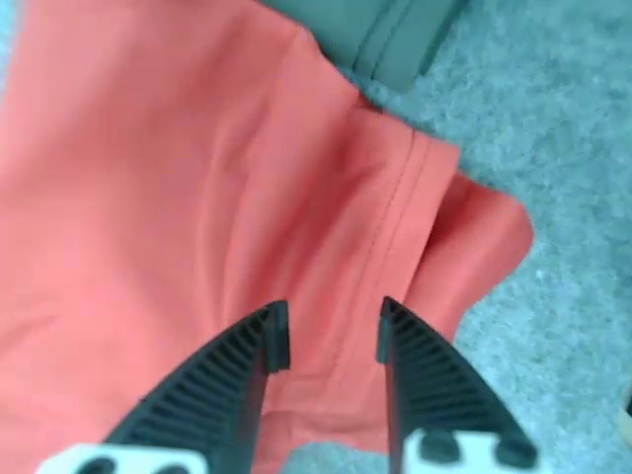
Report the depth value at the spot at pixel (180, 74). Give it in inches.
5.8
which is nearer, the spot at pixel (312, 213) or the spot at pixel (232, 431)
spot at pixel (232, 431)
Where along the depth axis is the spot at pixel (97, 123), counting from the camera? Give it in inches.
6.1
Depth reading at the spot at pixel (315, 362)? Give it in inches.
6.5
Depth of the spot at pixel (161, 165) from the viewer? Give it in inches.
6.4
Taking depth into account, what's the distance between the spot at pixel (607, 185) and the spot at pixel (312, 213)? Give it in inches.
4.2
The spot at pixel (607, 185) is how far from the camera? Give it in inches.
6.3
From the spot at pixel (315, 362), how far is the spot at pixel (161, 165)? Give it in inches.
3.6
